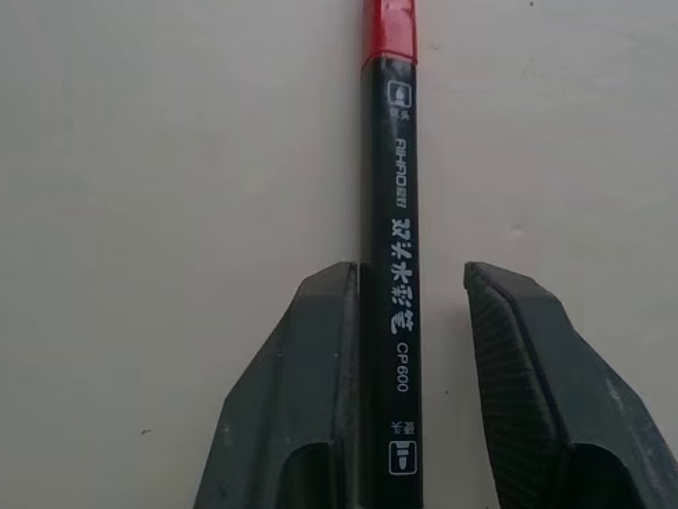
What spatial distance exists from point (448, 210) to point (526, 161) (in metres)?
0.021

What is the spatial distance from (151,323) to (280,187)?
3.5cm

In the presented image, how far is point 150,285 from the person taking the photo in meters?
0.101

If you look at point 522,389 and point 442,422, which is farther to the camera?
point 442,422

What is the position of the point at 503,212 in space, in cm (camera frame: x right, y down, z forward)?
(3.4, -0.9, 11.2)

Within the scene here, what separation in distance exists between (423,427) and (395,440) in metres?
0.011

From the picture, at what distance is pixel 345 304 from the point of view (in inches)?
3.09

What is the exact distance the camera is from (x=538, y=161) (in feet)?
0.379

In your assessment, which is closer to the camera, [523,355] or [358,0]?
[523,355]

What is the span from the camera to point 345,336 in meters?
0.072

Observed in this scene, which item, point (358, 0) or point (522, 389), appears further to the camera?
point (358, 0)

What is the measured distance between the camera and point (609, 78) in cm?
12.3

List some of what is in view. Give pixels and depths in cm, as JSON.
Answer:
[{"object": "marker", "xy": [394, 248], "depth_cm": 9.8}]

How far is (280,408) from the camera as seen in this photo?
64mm

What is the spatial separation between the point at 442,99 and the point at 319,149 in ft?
0.097

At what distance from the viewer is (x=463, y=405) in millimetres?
101

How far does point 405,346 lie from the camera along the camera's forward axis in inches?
3.73

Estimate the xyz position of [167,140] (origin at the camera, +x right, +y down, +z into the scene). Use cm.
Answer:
(-3.4, -2.2, 10.8)
